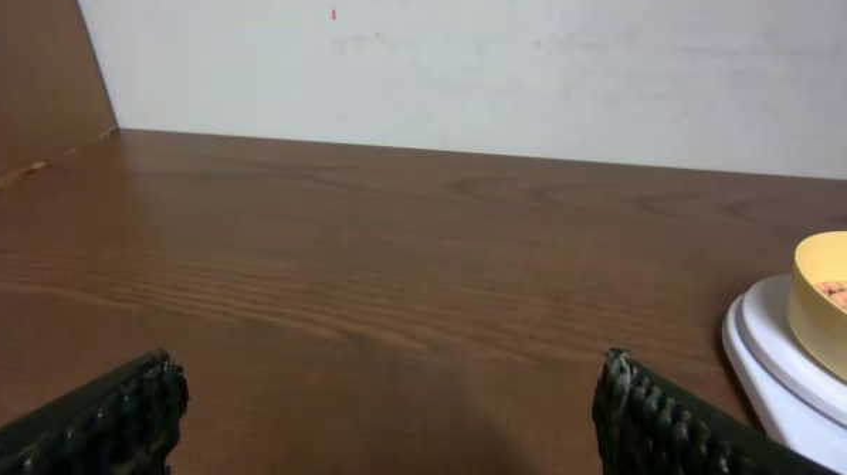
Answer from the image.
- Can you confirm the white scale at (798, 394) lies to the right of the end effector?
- yes
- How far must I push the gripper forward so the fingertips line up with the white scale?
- approximately 0.117 metres
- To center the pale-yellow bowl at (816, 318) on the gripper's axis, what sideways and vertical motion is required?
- 0.233 metres to the right / 0.088 metres down
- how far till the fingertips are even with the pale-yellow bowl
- approximately 0.133 metres
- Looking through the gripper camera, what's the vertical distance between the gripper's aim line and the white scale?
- 0.128 metres down
